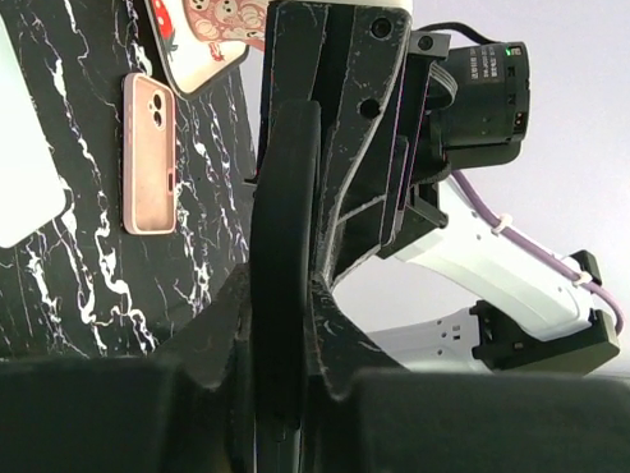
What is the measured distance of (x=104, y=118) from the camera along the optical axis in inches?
16.45

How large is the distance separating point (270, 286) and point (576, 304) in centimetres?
38.7

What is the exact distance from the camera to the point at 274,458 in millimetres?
120

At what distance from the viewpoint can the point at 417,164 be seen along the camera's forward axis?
0.31 m

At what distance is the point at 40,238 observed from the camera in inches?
13.69

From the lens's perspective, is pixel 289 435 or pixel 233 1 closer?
pixel 289 435

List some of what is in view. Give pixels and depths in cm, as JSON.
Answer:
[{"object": "black cased phone", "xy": [286, 196], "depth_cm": 10.5}]

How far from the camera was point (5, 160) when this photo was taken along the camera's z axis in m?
0.31

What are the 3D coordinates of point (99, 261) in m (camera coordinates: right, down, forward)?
(-0.183, 0.021, 0.413)

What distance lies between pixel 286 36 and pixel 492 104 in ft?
0.43

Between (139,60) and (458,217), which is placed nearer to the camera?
(458,217)

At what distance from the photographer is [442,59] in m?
0.20

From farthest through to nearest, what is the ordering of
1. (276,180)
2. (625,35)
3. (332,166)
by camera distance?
(625,35)
(332,166)
(276,180)

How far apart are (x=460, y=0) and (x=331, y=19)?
23.42 inches

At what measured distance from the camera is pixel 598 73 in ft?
2.30

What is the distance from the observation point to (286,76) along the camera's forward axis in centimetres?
19.3

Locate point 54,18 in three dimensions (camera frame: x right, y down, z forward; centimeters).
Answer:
(-19.8, -16.5, 35.8)

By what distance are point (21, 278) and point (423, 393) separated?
35.9 centimetres
